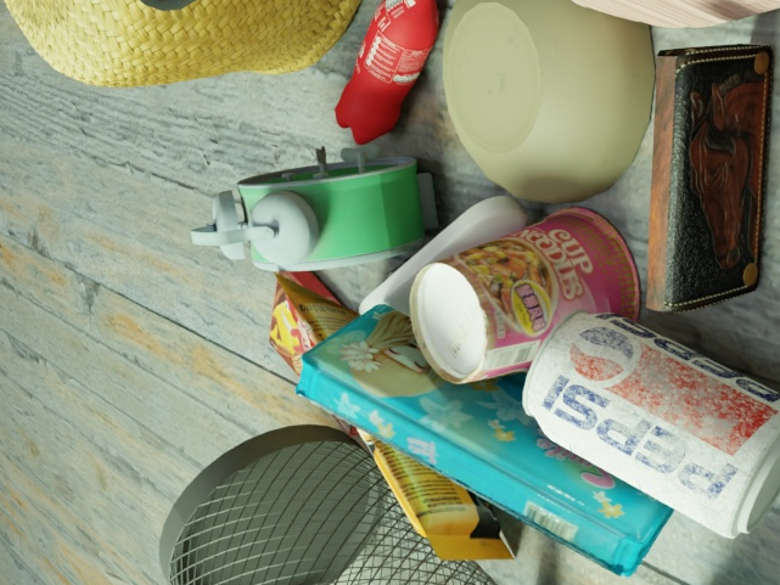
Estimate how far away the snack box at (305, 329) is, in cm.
92.6
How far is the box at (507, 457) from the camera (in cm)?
65.9
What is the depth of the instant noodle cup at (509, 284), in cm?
65.5
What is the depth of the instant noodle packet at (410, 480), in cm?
77.3
